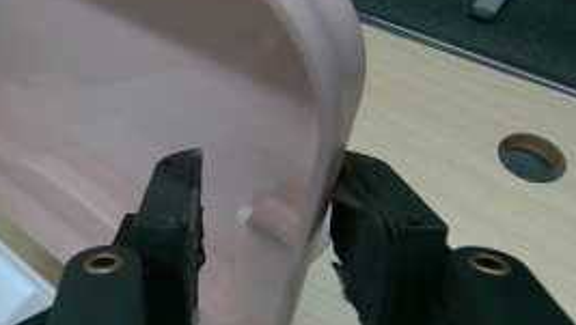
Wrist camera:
[request] how far apart point (421,272) and point (296,13)
I need it in mm. No need to be exact.
[reply] 46 mm.
[request] Measure how far point (389,59) and point (564,235) are from each other. I need it in mm. No need to be exact.
[reply] 206 mm.
[request] How far away does point (421,272) sit from the point where this was shot? I need it in mm. No need to be exact.
[reply] 78 mm.
[request] Estimate the real-world distance between point (445,287) and point (61,123). I need it in mm. No need to be exact.
[reply] 190 mm.
[request] What depth does the camera see point (61,123) at? I need it in mm. No need to be exact.
[reply] 208 mm.
[request] Compute the depth of point (389,59) in camera coordinates. I need it in mm. No need to be exact.
[reply] 459 mm.
[request] What's the depth to point (564,235)? I need it in mm. No need to be exact.
[reply] 357 mm.
